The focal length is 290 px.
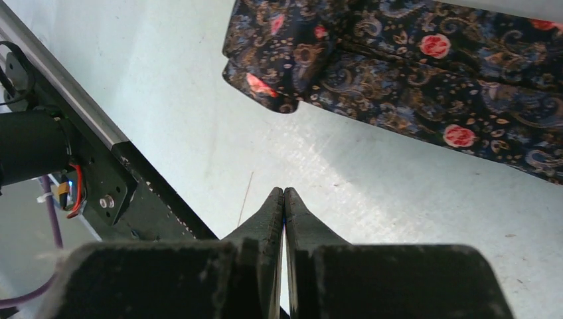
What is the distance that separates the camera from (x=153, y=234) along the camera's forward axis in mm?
270

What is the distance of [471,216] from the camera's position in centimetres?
14.8

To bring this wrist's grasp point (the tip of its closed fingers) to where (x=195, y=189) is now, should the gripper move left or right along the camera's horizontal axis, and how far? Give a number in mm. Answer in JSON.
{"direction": "left", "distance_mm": 72}

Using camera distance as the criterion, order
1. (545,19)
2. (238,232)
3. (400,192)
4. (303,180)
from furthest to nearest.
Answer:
1. (303,180)
2. (400,192)
3. (545,19)
4. (238,232)

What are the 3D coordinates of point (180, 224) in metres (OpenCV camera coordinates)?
(-0.091, 0.057, 0.251)

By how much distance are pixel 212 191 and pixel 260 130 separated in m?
0.070

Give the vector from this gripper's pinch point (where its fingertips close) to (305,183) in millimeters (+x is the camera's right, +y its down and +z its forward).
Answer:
(14, -2, 37)

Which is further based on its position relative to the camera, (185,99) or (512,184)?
(185,99)

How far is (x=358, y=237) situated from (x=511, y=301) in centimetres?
8.4

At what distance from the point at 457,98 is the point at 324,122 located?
0.069 metres

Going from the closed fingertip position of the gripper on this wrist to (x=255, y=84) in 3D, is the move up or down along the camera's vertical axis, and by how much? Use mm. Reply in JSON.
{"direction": "up", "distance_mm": 52}

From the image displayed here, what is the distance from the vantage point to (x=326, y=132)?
0.171 m

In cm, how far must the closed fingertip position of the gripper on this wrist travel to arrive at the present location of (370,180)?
5.4

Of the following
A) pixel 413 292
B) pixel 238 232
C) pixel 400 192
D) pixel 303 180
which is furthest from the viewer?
pixel 303 180

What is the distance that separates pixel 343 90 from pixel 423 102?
39mm

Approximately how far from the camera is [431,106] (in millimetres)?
132

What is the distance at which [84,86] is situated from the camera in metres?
0.264

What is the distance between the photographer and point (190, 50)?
0.200m

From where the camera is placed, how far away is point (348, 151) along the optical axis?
168mm

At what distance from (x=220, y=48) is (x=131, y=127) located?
119 millimetres

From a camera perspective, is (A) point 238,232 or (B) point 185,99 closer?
(A) point 238,232

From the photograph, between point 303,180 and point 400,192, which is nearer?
point 400,192

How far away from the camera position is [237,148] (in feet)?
0.669

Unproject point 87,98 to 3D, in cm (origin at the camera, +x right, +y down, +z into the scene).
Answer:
(-18.6, -5.8, 26.8)

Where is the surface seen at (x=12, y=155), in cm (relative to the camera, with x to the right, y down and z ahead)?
(-22.6, -0.4, 23.6)

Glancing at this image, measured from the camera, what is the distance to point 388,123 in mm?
144

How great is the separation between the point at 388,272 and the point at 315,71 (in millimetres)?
109
